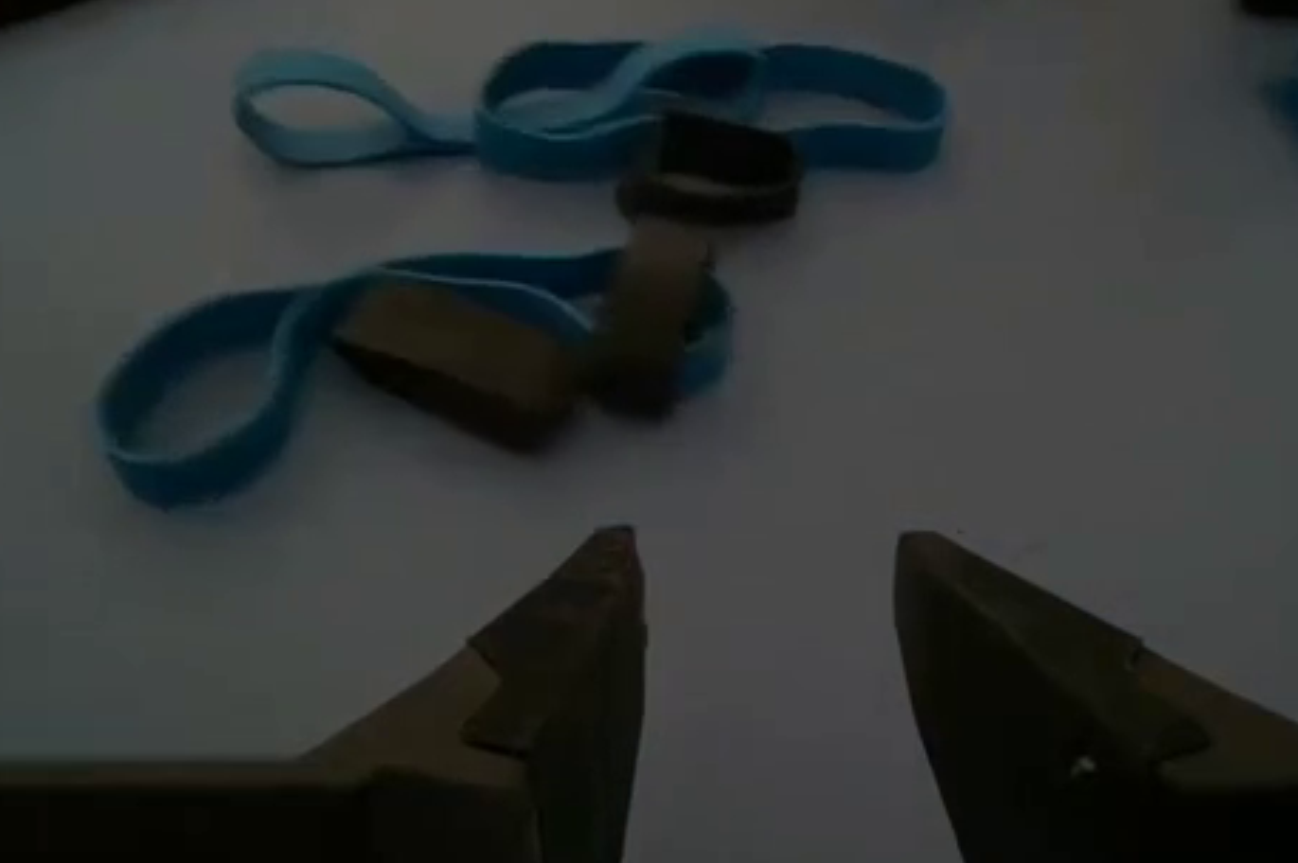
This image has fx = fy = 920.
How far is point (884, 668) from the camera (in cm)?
17.8
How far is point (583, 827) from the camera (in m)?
0.076
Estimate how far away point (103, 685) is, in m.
0.158
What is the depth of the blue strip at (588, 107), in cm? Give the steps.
Real span ~ 21.2 cm
Opposite edges: (237, 118), (943, 96)
Span in the image = sqrt((943 - 237)**2 + (118 - 96)**2) = 706 px
Depth = focal length * real span / span in the image = 920 * 21.2 / 706 = 27.6 cm
